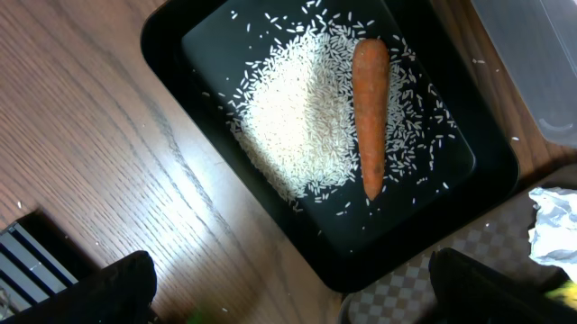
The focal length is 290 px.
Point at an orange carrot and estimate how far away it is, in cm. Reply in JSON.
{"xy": [371, 55], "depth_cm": 21.6}
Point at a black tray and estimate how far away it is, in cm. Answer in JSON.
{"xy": [363, 243], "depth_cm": 28.4}
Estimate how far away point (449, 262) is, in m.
0.082
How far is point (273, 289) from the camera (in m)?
0.297
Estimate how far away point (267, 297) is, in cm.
29.9
